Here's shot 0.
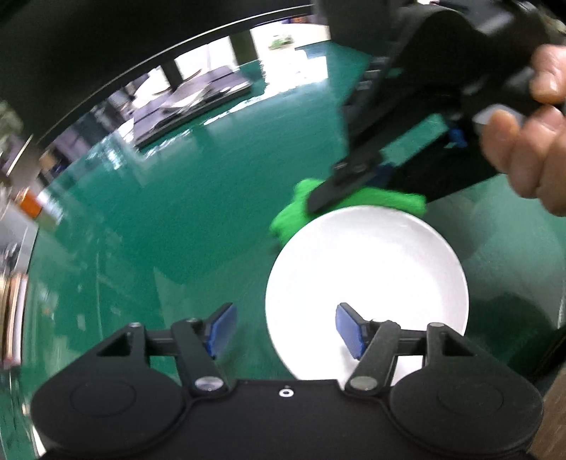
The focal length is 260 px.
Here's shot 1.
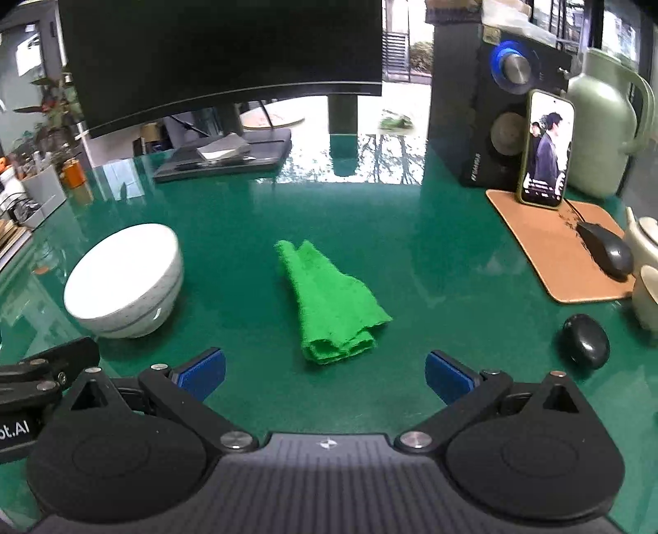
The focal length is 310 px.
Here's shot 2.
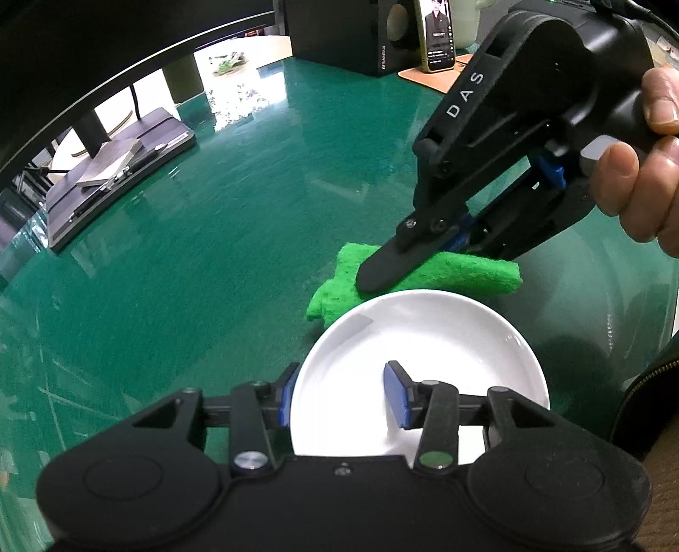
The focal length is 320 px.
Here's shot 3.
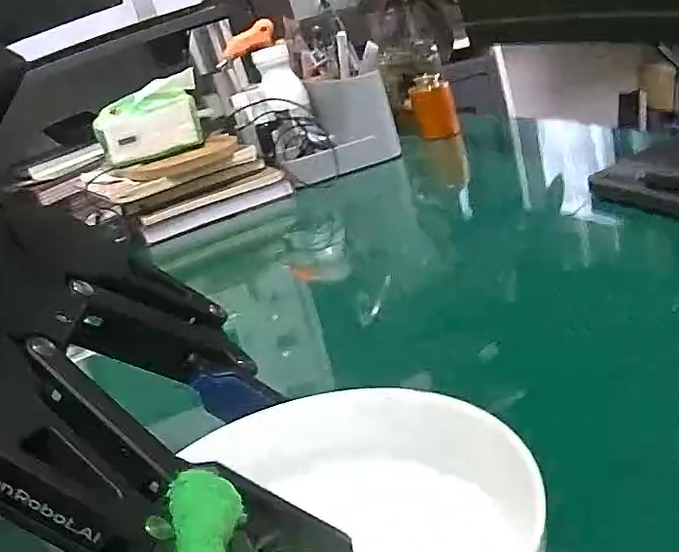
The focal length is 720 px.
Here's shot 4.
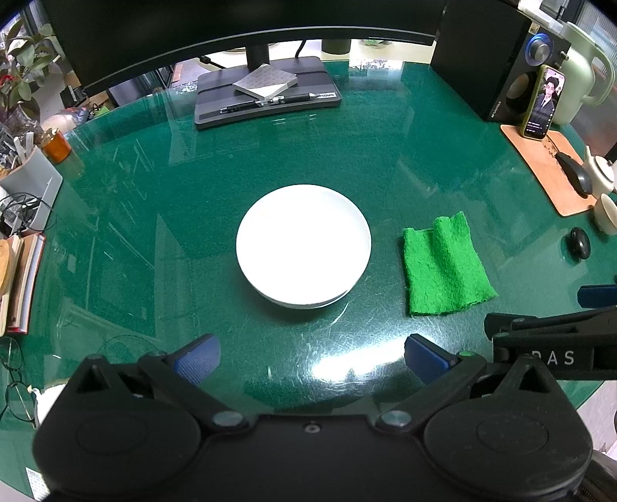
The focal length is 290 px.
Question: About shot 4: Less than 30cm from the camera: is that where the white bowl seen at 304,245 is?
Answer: Yes.

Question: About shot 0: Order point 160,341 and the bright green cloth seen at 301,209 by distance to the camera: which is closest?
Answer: Point 160,341.

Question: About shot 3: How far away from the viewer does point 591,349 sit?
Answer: Around 32.8cm.

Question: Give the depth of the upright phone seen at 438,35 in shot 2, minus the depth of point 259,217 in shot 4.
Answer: 10.5cm.

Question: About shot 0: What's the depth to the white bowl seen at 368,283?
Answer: Around 14.9cm.

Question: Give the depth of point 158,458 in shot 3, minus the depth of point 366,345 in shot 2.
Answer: 3.8cm.

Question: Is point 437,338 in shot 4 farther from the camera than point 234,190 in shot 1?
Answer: No.

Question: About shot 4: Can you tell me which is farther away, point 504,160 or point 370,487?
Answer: Point 504,160.

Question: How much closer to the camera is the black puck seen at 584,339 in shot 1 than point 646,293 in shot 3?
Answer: 19.6cm.

